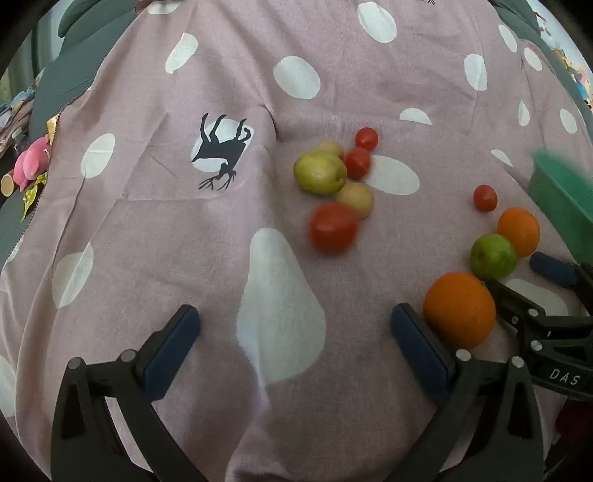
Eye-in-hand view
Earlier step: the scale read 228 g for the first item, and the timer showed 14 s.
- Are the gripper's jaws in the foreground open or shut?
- Wide open
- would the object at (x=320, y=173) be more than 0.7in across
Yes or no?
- Yes.
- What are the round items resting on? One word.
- Cloth
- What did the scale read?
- The scale read 228 g.
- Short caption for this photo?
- Gripper over scattered produce
